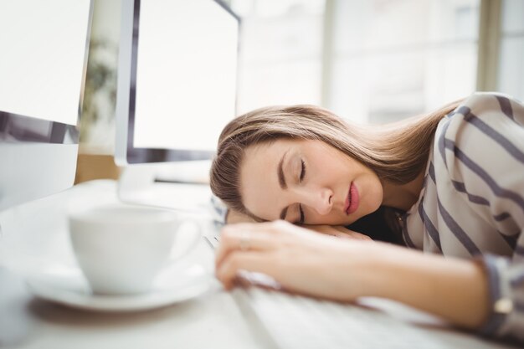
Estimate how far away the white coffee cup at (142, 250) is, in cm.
29.2
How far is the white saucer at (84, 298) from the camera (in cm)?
30.3
